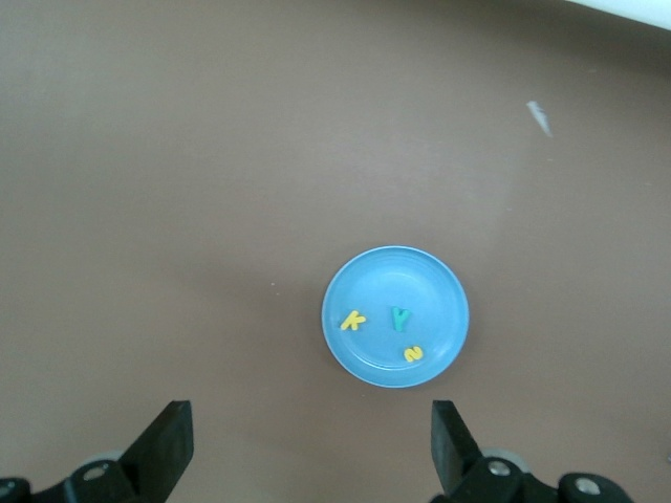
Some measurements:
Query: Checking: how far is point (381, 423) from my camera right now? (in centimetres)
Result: 59.4
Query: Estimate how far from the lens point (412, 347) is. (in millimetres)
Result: 573
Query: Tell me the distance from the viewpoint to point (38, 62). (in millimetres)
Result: 579
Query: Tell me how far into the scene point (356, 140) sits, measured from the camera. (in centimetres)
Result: 56.1
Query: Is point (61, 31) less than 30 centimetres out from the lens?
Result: no
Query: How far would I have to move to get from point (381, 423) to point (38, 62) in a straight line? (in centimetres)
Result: 72.1
